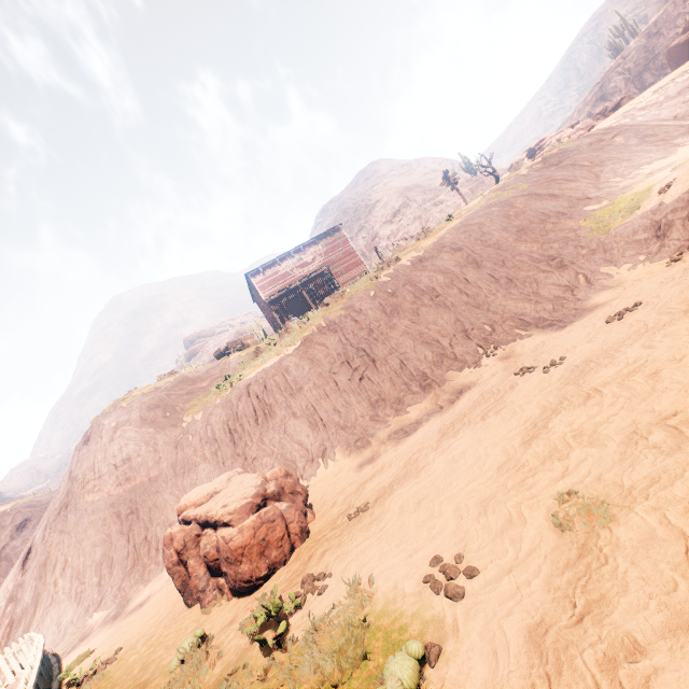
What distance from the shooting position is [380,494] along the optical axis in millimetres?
7039

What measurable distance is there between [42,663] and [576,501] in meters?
12.2

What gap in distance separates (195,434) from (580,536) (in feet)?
48.7

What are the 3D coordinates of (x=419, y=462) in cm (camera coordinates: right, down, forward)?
(159, 250, 732)

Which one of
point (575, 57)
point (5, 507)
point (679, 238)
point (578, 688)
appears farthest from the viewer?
point (575, 57)

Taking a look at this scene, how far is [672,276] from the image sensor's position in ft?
27.7

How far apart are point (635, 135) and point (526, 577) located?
2302 cm

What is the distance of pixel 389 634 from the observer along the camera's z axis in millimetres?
3486

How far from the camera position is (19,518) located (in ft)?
114

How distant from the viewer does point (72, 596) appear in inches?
509

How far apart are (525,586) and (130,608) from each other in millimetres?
12402

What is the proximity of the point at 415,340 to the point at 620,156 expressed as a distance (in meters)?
13.8

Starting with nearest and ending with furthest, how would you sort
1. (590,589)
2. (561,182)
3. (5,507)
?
(590,589) < (561,182) < (5,507)

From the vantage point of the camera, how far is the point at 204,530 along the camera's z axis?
24.9 feet

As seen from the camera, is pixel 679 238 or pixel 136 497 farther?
pixel 136 497

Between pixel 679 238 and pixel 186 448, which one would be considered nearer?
pixel 679 238

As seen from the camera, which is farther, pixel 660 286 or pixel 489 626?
pixel 660 286

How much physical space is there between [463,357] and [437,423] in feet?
12.3

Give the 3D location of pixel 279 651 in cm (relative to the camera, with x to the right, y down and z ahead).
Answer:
(-81, 384, 430)

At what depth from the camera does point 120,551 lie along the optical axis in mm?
13211

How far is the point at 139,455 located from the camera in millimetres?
15281

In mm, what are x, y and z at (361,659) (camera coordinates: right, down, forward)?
(164, 3089, 3379)

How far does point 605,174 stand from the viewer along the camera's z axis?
15633 mm
